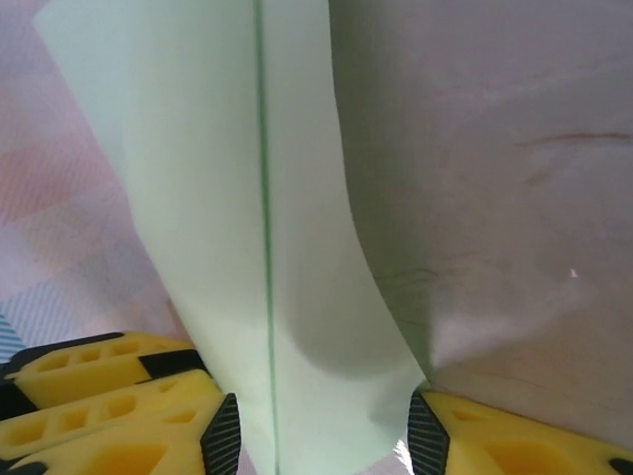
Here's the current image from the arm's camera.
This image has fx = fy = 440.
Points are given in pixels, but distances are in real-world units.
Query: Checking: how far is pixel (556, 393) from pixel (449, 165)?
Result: about 41 mm
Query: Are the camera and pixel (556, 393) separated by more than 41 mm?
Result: yes
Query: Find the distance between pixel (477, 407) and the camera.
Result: about 78 mm
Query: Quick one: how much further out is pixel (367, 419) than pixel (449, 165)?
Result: about 47 mm
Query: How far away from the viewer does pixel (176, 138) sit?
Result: about 106 mm
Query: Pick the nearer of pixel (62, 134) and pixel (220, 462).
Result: pixel (220, 462)
